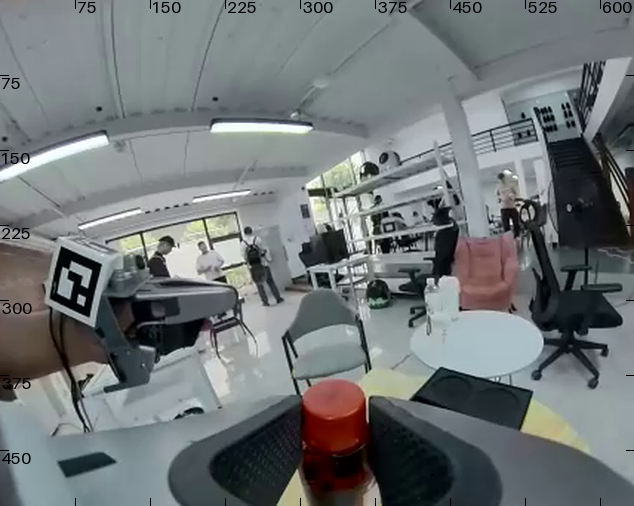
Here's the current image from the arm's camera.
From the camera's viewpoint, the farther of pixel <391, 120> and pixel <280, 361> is pixel <391, 120>.
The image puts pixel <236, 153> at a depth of 3.6 m.
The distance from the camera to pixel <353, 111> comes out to 3.1 m.
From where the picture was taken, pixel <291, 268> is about 5.9 m away.
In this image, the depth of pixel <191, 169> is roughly 3.7 m.
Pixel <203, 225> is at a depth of 5.3 m.
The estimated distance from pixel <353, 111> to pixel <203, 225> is 4.2 m.
